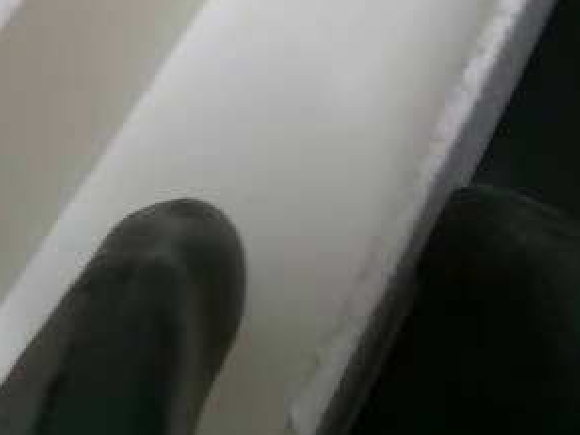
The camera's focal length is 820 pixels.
depth of point (x=377, y=59)
(in mm) Digits only.
Answer:
133
Point (x=158, y=19) — depth? (in mm) Digits only.
Answer:
145
What's the z-distance of point (x=236, y=11) from the camera? (in mm) Digits only.
Answer:
149
Let me know the depth of point (x=119, y=268). (in mm) Digits only.
Answer:
74
Say the depth of point (x=218, y=323). (in mm) Digits only.
Answer:
81
Say how far point (x=504, y=236) is from point (x=377, y=59). (in mm) Digits only.
Answer:
60
i need the depth for point (x=504, y=236)
(in mm) Digits only.
Answer:
80
